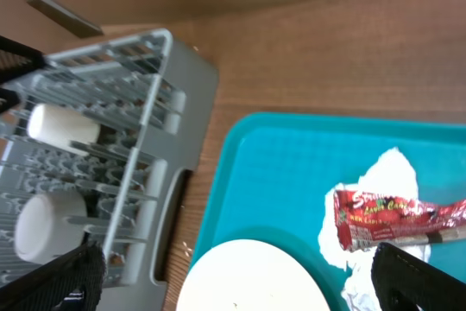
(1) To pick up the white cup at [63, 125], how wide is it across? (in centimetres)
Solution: 6.2 centimetres
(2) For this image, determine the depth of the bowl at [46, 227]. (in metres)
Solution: 0.382 metres
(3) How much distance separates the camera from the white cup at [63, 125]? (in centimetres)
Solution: 42.6 centimetres
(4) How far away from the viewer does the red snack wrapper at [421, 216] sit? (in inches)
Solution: 9.1 inches
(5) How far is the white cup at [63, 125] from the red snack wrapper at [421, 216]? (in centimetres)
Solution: 47.3 centimetres
